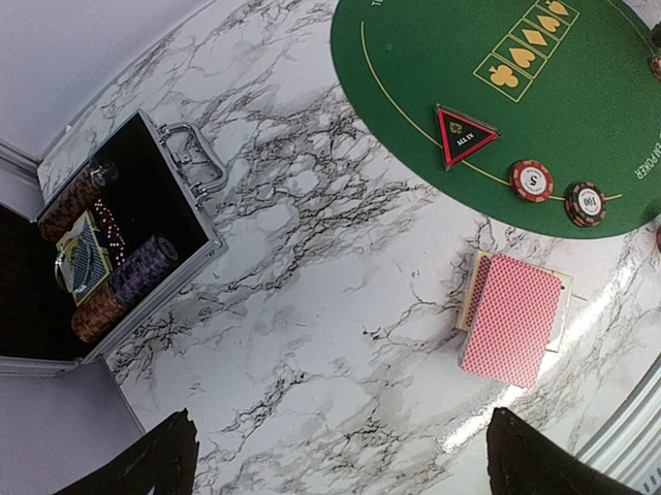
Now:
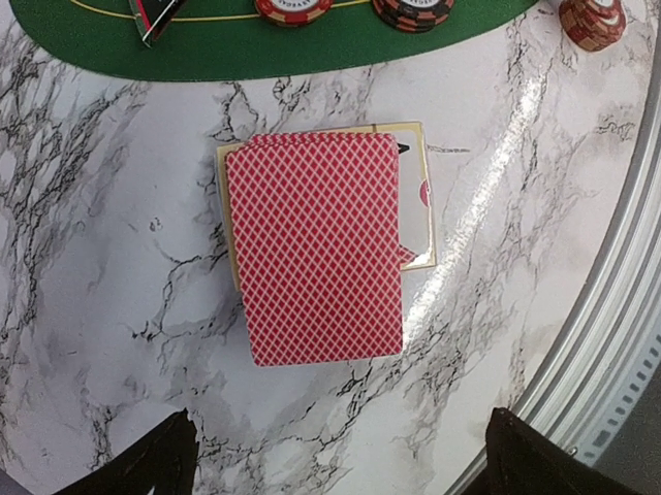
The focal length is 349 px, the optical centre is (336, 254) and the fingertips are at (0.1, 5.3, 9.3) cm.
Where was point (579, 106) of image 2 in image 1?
[651, 292]
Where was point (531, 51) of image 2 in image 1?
[634, 253]
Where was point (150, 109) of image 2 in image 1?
[435, 207]
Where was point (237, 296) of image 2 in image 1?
[447, 333]
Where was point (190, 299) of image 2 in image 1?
[417, 325]
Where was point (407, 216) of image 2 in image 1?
[556, 322]
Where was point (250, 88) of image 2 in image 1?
[494, 224]
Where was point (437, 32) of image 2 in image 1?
[591, 230]
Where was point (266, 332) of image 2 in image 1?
[476, 352]
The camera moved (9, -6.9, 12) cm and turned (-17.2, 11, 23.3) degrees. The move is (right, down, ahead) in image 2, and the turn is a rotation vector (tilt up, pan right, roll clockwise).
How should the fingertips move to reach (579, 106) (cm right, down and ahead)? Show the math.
Match in image 1: (651, 292)
Lens distortion: too large to triangulate
Depth by eye ≈ 16.2 cm
Right of the camera ≈ 14.7 cm
Down from the camera ≈ -8.9 cm
From the fingertips = (right, down, depth) − fingertips = (14.7, -8.9, 16.2) − (0.1, 5.3, 9.3) = (14.6, -14.2, 6.9) cm
Would the fingertips close on that exact spot? no
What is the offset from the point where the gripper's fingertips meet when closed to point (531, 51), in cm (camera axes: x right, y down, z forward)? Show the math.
Match in image 1: (634, 253)
Lens distortion: too large to triangulate
Depth by eye ≈ 15.7 cm
Right of the camera ≈ 11.3 cm
Down from the camera ≈ -11.8 cm
From the fingertips = (right, down, depth) − fingertips = (11.3, -11.8, 15.7) − (0.1, 5.3, 9.3) = (11.2, -17.1, 6.4) cm
Would the fingertips close on that exact spot? no
